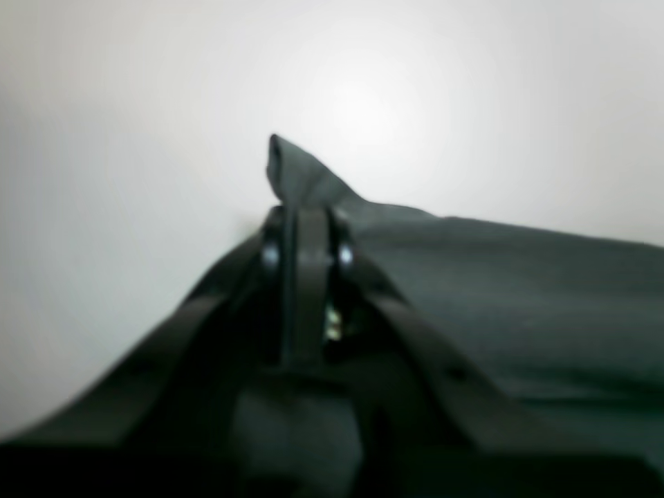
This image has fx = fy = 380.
Input: camera to pixel x=155, y=196 distance pls
Reply in plain English.
Output: Roughly 7 inches from the viewpoint.
Input: Checking: how far is pixel x=155, y=196 from pixel x=20, y=345? Reply in plain English.
Output: Around 4 inches, point to point.
Input: From pixel x=55, y=111, how far is pixel x=388, y=166? Reply in plain English.
Output: roughly 6 inches
